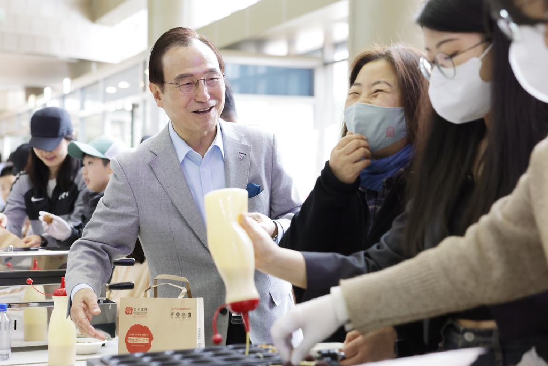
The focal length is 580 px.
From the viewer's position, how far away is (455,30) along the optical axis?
1346mm

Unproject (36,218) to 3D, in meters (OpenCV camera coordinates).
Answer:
(-1.83, 0.28, 4.50)

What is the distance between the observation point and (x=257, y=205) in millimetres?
2266

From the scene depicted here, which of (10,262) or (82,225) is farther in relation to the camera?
(82,225)

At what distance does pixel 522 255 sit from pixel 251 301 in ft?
1.63

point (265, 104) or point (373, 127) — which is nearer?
point (373, 127)

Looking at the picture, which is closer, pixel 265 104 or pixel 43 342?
pixel 43 342

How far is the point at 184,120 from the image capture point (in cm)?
224

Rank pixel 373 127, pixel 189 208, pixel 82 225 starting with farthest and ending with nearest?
1. pixel 82 225
2. pixel 189 208
3. pixel 373 127

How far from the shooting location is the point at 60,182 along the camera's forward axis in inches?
170

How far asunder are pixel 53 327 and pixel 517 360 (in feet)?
5.34

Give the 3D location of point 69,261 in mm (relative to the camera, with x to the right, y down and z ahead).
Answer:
(-726, 279, 2072)

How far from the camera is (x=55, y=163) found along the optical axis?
14.2 ft

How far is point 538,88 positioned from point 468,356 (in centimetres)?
49

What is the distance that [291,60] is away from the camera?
952 cm

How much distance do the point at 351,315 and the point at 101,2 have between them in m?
11.9

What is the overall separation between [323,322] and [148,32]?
923cm

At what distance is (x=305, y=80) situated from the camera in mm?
9836

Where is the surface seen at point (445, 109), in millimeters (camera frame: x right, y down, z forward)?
(407, -175, 1388)

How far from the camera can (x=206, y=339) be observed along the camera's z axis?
6.97 ft

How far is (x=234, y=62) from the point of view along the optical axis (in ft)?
29.1

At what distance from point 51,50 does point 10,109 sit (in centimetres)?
1000

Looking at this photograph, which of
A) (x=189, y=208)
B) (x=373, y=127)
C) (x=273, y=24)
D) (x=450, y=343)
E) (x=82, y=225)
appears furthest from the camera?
(x=273, y=24)
